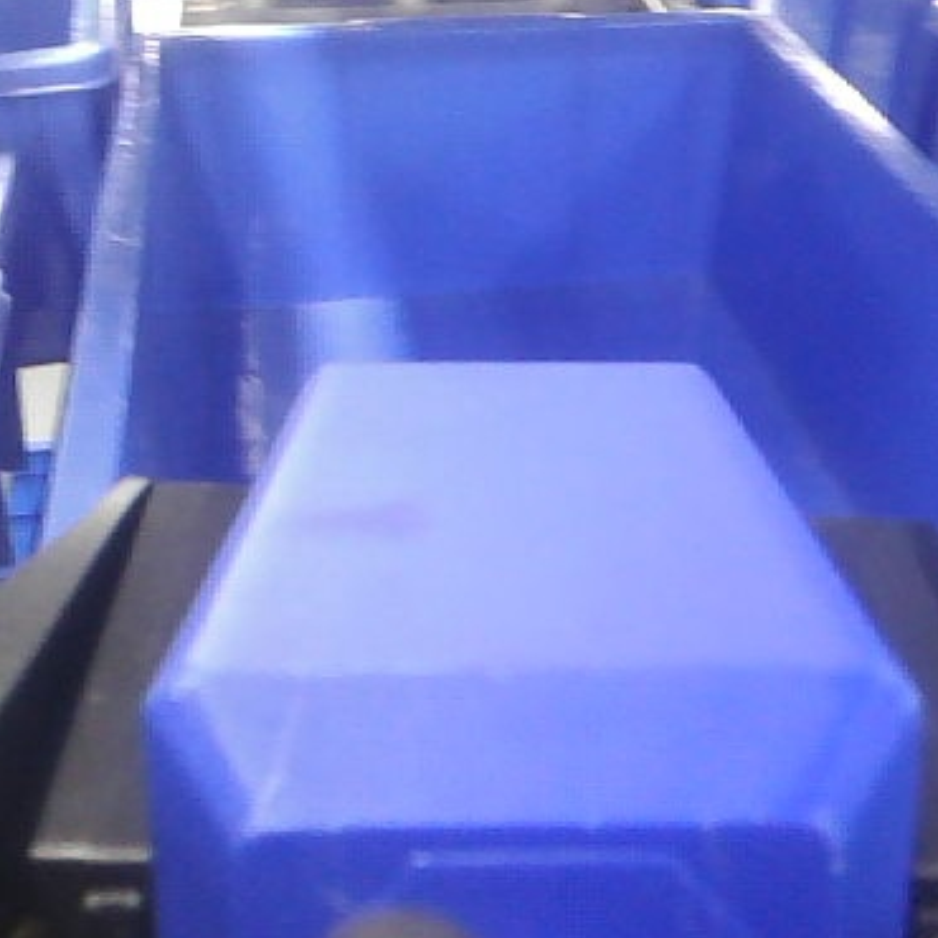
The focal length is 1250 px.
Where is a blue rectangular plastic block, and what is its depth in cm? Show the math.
Position in the image: (528, 673)
Opposite edges: (163, 673), (898, 673)
Apparent span = 898 - 163 = 735 px
True span ≈ 4.1 cm
Distance from the camera = focal length × true span / apparent span = 1250 × 4.1 / 735 = 7.0 cm
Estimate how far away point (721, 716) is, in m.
0.07
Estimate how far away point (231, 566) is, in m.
0.08
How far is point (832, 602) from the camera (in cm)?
7.8
